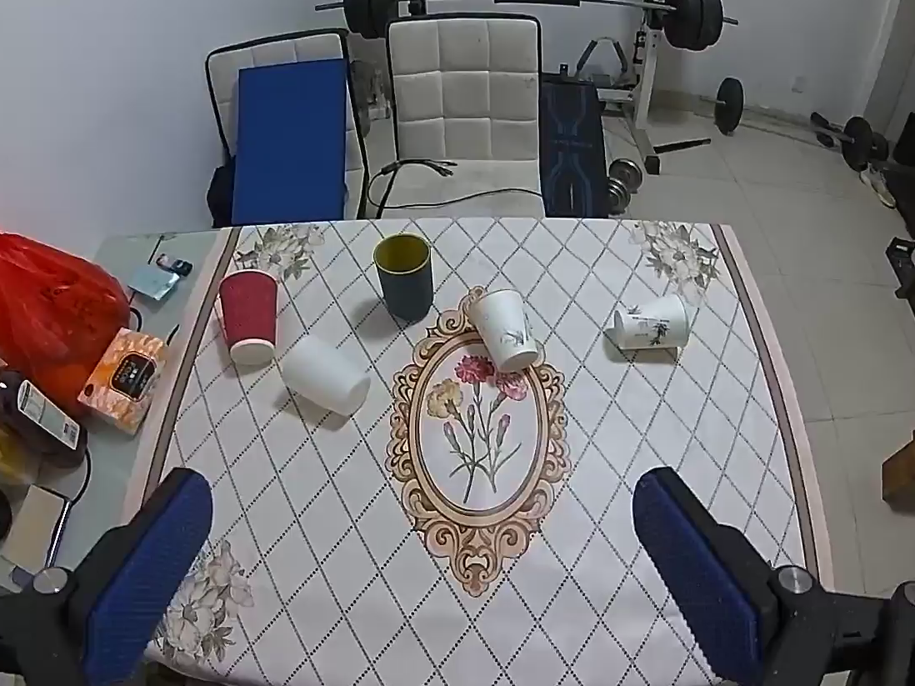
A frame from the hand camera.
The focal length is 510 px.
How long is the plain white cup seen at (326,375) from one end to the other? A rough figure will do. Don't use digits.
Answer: Twelve centimetres
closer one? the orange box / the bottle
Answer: The bottle
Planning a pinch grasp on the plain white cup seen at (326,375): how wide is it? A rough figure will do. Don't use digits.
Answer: Seven centimetres
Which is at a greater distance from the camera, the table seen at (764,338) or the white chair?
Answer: The white chair
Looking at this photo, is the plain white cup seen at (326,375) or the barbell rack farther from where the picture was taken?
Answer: The barbell rack
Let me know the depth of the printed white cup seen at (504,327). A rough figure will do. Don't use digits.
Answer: Sixty-four centimetres
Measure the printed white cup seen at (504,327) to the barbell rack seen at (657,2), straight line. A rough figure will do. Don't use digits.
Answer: One hundred ninety-two centimetres
